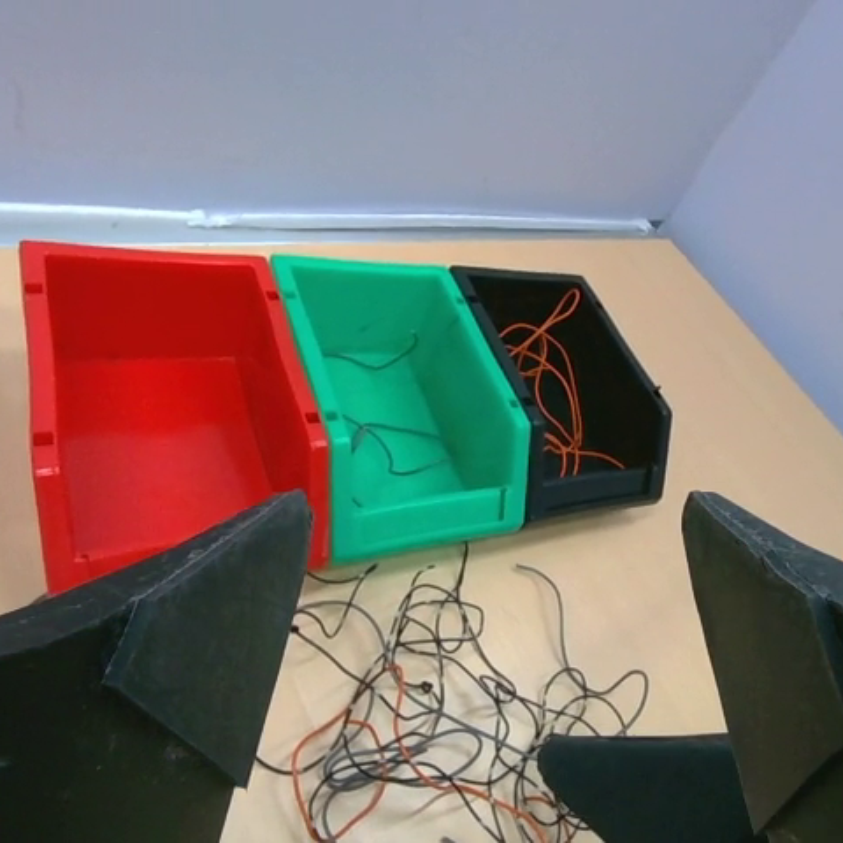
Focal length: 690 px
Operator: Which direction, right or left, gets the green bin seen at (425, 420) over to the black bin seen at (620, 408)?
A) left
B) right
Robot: B
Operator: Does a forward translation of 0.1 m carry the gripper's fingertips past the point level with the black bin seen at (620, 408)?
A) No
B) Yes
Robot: A
